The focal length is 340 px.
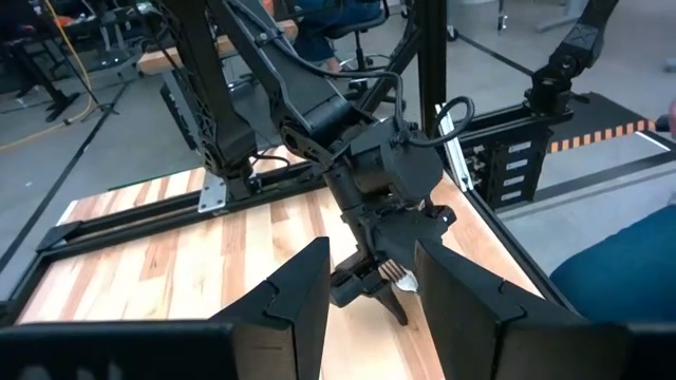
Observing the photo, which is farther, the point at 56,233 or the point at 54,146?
the point at 54,146

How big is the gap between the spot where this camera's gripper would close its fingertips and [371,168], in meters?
0.215

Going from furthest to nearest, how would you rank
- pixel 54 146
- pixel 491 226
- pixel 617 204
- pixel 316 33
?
pixel 54 146 → pixel 316 33 → pixel 617 204 → pixel 491 226

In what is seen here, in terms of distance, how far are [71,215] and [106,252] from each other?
0.184 metres

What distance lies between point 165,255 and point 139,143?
264.4 cm

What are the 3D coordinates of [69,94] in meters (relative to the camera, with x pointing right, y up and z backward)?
(-3.132, 1.136, -3.889)

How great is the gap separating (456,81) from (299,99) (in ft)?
8.621

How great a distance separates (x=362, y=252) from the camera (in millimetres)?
379

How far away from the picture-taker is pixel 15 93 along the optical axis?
4.079 m

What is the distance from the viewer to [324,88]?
362 millimetres

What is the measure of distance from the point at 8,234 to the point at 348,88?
245.0 centimetres

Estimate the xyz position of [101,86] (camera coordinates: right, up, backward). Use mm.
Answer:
(-2837, 1270, -4008)

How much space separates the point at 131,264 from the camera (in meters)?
0.565

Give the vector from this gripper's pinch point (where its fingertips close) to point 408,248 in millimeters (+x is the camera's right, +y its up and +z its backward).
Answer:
(56, -36, -228)

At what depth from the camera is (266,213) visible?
604mm

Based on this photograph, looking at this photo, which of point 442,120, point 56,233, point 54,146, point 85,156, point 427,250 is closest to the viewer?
point 427,250

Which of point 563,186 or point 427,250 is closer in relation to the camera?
point 427,250

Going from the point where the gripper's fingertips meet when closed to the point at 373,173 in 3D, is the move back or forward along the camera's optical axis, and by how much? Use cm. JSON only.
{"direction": "forward", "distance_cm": 21.2}

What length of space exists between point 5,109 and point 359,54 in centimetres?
437.0

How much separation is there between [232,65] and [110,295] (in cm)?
271.5

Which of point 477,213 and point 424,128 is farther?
point 424,128

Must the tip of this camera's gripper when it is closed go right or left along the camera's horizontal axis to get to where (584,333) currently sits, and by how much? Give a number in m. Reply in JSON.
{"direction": "right", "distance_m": 0.020}

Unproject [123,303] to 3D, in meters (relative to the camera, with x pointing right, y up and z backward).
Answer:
(-0.326, -0.165, -0.505)

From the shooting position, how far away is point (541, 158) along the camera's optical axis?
0.686 m

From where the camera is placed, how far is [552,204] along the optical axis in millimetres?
1544

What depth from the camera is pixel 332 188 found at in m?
0.362

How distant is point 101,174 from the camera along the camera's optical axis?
2.493 meters
